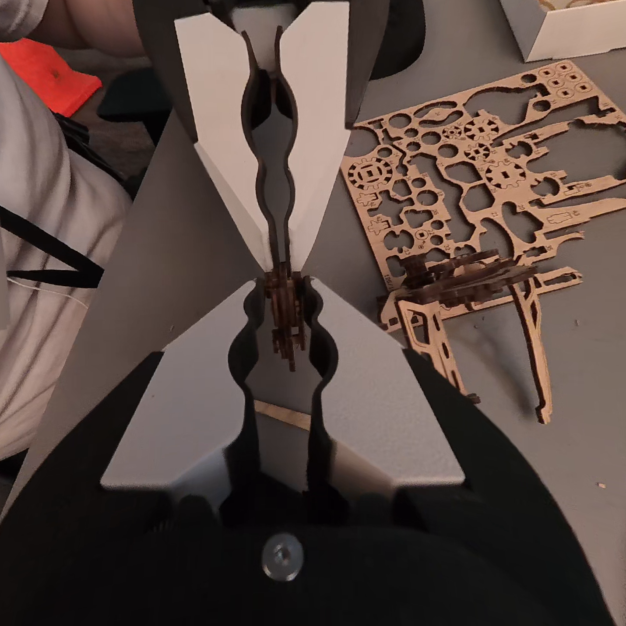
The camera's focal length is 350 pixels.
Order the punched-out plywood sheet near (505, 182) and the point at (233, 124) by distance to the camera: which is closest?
the point at (233, 124)
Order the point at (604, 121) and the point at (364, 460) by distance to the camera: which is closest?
the point at (364, 460)
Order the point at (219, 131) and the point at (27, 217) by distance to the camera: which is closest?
the point at (219, 131)
